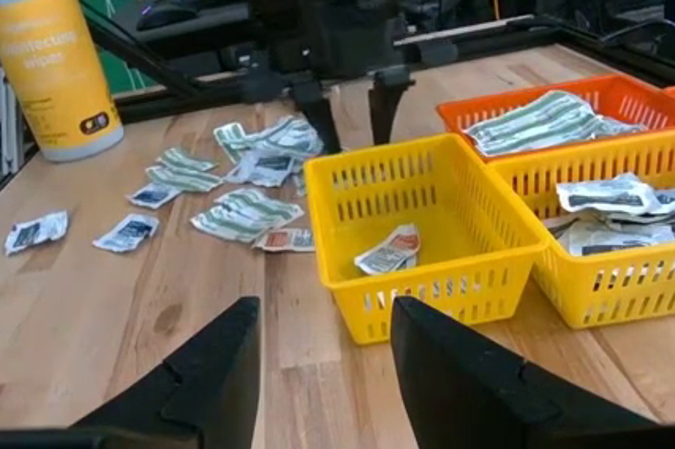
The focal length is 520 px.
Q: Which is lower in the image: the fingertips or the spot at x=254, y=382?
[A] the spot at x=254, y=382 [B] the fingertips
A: A
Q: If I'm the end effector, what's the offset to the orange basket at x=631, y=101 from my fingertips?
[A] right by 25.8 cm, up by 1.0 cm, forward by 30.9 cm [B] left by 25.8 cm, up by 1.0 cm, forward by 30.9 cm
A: A
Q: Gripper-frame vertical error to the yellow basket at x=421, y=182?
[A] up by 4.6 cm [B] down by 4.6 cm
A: B
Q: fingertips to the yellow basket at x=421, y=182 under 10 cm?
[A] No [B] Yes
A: A
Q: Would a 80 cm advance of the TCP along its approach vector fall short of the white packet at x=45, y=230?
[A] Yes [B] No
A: B
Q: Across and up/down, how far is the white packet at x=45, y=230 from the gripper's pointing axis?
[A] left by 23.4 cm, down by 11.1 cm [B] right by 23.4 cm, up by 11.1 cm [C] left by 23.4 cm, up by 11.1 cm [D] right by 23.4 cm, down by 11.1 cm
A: A
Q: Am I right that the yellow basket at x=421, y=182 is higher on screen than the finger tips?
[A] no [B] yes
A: B
